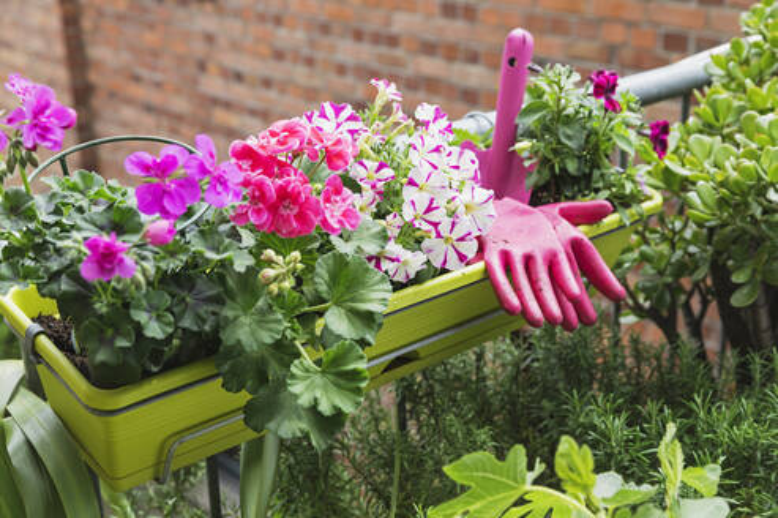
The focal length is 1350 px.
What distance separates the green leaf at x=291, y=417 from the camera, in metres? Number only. 1.243
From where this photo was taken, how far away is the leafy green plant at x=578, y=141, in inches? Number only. 65.6
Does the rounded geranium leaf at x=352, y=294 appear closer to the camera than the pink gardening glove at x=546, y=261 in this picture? yes
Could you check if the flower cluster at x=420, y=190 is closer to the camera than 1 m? no
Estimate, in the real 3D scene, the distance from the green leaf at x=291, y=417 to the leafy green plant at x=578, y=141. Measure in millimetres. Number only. 606
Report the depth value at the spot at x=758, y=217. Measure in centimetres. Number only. 176.3
